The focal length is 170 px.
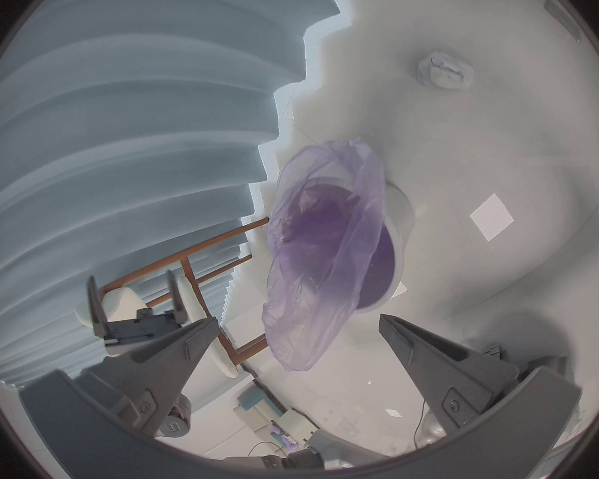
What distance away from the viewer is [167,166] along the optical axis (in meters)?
0.397

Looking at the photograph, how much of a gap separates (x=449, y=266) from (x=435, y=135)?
293 mm

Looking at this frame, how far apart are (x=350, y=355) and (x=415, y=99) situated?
3.085ft

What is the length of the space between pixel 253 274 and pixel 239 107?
35.70 inches

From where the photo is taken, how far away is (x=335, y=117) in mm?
400

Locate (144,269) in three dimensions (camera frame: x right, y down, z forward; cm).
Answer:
(-48.1, 9.7, 43.4)

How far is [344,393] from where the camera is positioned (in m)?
0.878

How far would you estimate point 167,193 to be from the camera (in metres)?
0.408

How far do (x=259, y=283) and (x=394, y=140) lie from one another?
1.004 meters

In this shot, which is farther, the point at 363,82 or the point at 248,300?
the point at 248,300

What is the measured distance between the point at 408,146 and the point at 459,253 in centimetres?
26.5

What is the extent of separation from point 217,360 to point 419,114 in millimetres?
777

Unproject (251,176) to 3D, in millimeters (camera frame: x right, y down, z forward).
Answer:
(-171, -226, 594)

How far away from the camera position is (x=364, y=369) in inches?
26.51

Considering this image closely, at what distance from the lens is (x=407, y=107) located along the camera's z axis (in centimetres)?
28.2

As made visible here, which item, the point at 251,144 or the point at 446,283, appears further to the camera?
the point at 251,144

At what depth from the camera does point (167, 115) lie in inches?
10.78

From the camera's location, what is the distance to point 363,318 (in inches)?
22.90

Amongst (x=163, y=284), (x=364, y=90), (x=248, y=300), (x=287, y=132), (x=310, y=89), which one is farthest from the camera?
(x=248, y=300)

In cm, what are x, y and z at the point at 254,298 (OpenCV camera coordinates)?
(-33.1, 42.7, 122.6)

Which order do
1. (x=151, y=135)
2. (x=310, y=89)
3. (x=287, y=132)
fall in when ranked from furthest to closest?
(x=287, y=132) → (x=310, y=89) → (x=151, y=135)

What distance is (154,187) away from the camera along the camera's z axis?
0.379 m

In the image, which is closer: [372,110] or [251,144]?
[372,110]
